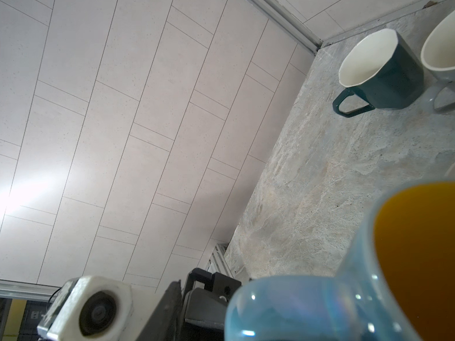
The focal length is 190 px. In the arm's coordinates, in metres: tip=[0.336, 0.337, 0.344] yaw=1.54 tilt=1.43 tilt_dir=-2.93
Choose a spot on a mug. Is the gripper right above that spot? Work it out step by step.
Mug: at (380, 71)
Going straight down, the gripper lands: right of the picture
Gap right in the picture ~ 0.137 m, after correcting for the viewing angle (in raw pixels, the point is left of the landing spot)
Gap up in the picture ~ 0.269 m
Picture right, in the arm's axes = (cos(yaw), sin(yaw)) = (cos(1.54), sin(1.54)) = (0.031, 1.000)
Picture up, in the arm's axes = (-sin(yaw), cos(yaw)) = (-1.000, 0.031)
Move = gap right * picture right + gap up * picture up = 0.137 * (0.031, 1.000) + 0.269 * (-1.000, 0.031) = (-0.265, 0.145) m
Target = tip + move = (0.336, 0.337) + (-0.265, 0.145) = (0.071, 0.482) m
Length of the move = sqrt((-0.265)**2 + 0.145**2) = 0.302 m
Lined up (within 0.02 m)? 0.302 >= 0.02, so no
